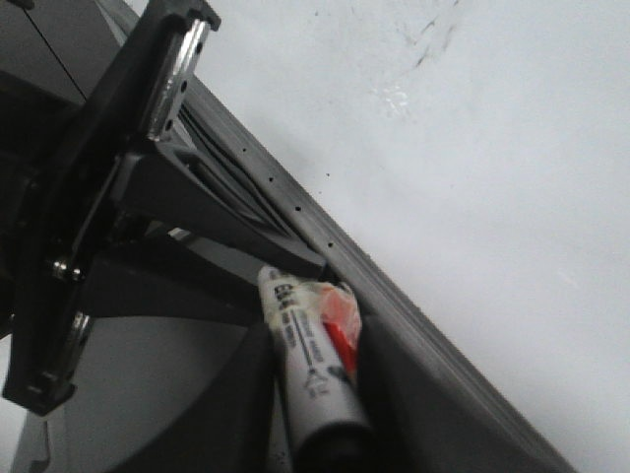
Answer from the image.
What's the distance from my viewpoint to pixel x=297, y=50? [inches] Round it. The range from the camera to pixel x=297, y=50 is 11 in.
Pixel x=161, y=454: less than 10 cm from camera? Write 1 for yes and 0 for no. 1
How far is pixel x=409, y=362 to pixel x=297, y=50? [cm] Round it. The distance from pixel x=409, y=362 to pixel x=297, y=50 is 23 cm.
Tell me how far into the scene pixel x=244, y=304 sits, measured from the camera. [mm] Pixel x=244, y=304 lies at roughly 165 mm from the camera.
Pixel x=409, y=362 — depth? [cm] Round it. Relative to the camera, pixel x=409, y=362 sits at a depth of 9 cm.
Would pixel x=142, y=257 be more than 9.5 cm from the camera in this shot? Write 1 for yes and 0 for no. 1
